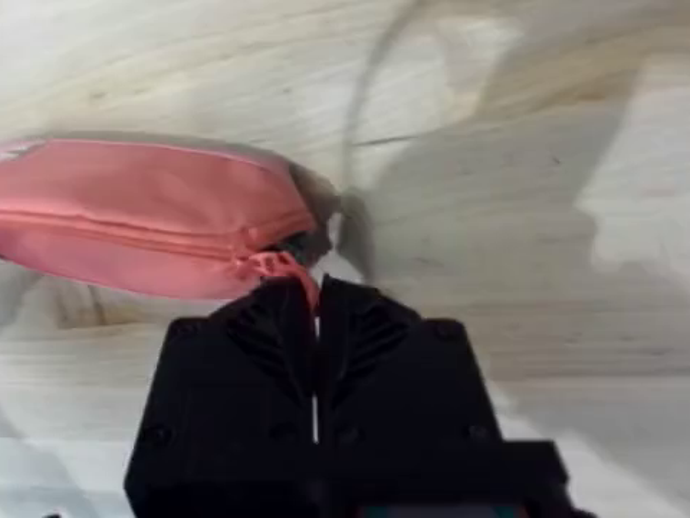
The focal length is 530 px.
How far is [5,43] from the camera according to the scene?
31.2 centimetres

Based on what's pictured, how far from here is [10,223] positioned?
0.222 meters

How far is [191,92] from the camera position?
289mm

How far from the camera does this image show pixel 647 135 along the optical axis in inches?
9.42

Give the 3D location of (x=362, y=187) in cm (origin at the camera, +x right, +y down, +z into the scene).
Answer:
(0.9, -3.8, 27.9)

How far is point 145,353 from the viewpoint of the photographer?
1.146 ft

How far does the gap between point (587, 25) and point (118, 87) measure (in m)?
0.247

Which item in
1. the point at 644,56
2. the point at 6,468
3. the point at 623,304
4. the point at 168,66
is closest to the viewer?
the point at 644,56

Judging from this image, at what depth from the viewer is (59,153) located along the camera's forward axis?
0.867 feet

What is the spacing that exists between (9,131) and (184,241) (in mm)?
202

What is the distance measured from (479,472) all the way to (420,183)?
18.7 centimetres

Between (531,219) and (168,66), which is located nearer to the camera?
(531,219)

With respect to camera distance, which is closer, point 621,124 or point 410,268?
point 621,124

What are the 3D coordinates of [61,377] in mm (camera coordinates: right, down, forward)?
(-210, 88, 377)

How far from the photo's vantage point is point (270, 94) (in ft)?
0.910

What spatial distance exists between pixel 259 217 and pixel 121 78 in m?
0.144

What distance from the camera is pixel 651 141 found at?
9.42 inches

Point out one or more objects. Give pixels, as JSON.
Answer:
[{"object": "thin red pull cord", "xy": [295, 274]}]
